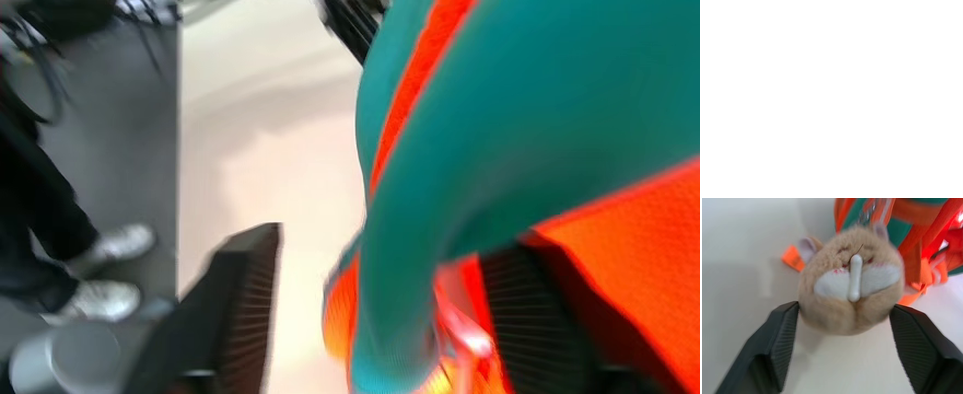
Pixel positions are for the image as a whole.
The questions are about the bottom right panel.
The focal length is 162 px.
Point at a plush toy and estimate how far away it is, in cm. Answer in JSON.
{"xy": [850, 289], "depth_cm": 8.9}
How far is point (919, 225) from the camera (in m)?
0.128
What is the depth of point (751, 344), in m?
0.061
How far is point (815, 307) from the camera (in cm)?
9.0
